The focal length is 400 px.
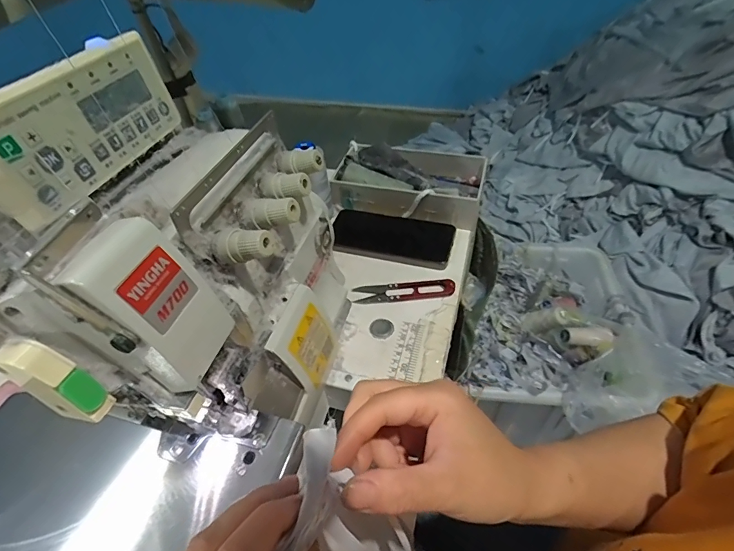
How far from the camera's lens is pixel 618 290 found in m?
1.086

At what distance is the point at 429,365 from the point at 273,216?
0.766 ft

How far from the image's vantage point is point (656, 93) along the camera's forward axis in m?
1.722

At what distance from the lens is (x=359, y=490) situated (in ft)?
0.650

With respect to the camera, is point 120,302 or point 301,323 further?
point 301,323

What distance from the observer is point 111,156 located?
10.95 inches

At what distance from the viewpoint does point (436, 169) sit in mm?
630

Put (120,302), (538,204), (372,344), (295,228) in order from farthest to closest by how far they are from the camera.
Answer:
(538,204) > (372,344) > (295,228) > (120,302)

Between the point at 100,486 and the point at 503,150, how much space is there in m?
2.201

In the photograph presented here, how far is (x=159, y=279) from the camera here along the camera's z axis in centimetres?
19.8

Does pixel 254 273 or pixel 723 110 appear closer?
pixel 254 273

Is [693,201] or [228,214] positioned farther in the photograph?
[693,201]

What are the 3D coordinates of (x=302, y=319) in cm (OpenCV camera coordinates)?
(-5.4, 3.7, 34.1)

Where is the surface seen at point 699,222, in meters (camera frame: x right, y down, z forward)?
(1.184, -0.189, 1.437)

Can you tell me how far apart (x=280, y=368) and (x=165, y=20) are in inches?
19.96

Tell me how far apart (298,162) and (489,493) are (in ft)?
0.839

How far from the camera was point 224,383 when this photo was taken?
262 millimetres

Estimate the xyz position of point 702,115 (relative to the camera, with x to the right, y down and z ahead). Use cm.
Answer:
(128.9, -61.4, 155.3)

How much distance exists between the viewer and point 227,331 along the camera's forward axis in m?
0.242

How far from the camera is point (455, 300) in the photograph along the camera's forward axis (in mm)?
474

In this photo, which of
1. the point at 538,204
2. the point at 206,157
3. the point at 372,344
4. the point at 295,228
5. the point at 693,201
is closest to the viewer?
the point at 206,157

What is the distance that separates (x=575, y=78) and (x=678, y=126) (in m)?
0.553

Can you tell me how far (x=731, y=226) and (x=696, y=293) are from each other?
0.311 m
